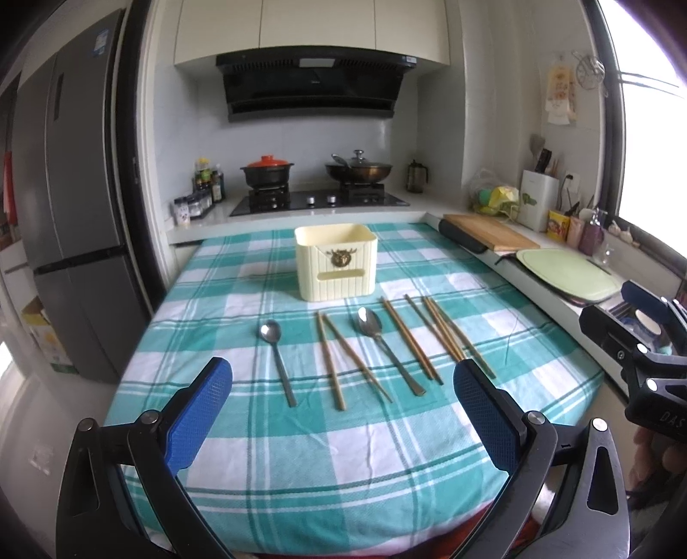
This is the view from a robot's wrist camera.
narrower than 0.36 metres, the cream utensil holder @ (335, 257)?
Yes
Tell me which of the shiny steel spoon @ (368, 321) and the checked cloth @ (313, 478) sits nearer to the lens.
The checked cloth
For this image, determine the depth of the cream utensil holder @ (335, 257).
50.9 centimetres
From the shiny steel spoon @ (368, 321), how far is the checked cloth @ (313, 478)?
28.8 centimetres
